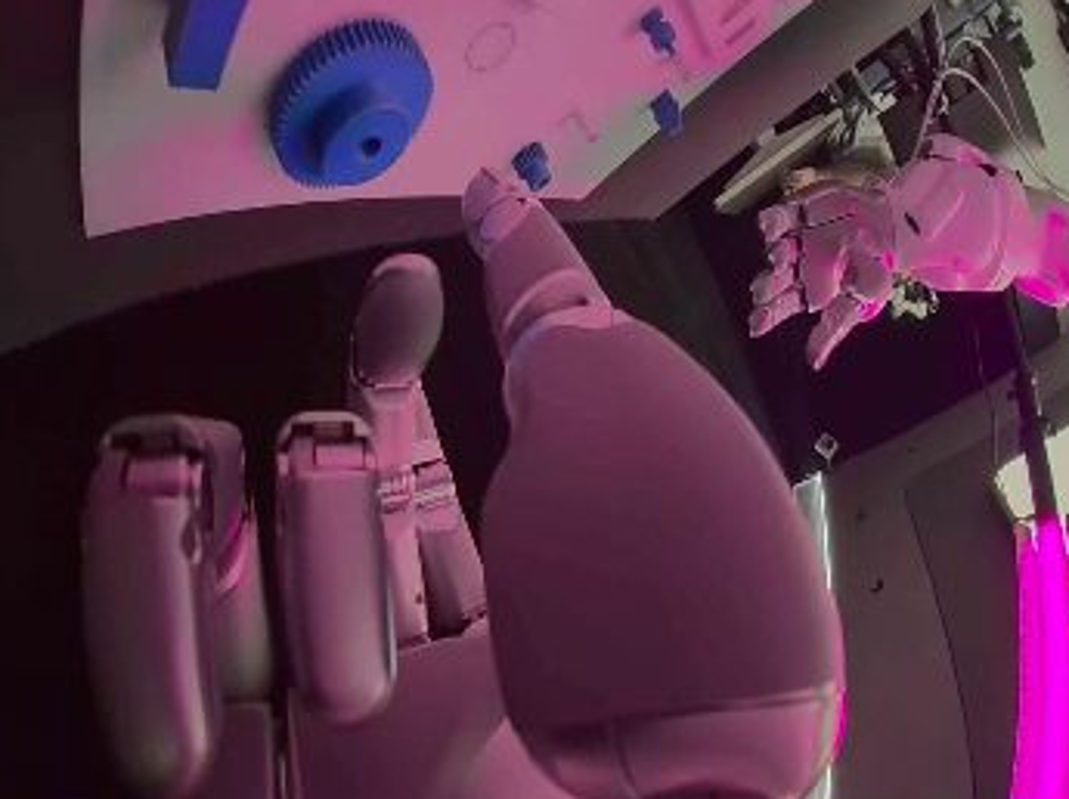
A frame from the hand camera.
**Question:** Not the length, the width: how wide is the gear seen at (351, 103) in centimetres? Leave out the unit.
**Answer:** 5.7

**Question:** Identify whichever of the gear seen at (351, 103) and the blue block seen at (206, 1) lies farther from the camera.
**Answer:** gear

